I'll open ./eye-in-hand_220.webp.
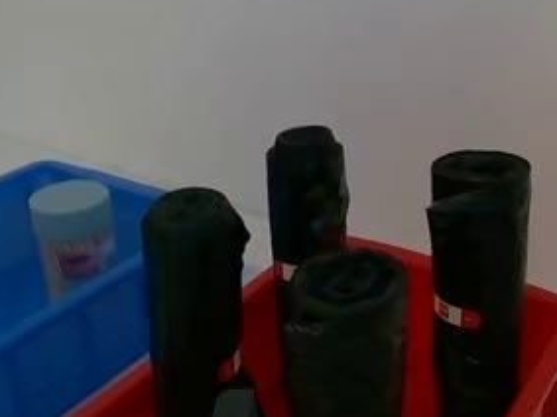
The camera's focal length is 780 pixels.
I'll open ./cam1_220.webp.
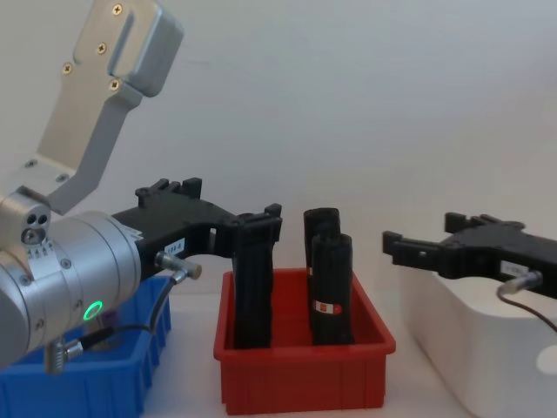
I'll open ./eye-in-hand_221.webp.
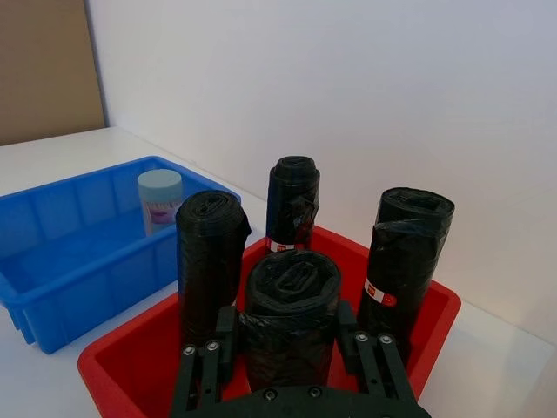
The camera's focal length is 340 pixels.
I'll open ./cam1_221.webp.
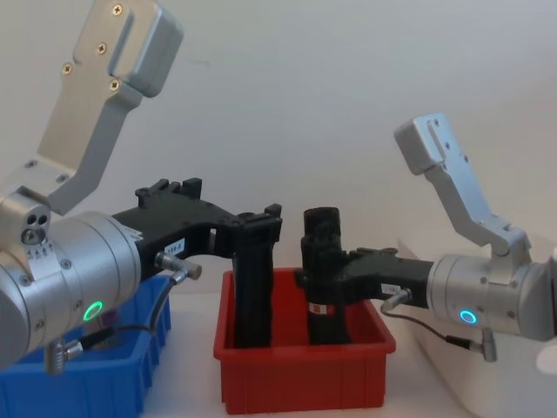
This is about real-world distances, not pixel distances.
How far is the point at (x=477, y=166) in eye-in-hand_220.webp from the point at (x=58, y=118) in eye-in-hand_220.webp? 21.2 inches
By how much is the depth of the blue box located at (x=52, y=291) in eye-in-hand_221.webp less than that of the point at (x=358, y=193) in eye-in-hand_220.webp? 13.6 inches
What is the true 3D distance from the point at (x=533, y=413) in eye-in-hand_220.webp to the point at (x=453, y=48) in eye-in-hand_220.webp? 10.1 inches
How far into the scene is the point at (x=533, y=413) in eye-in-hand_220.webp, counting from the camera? 13.4 inches
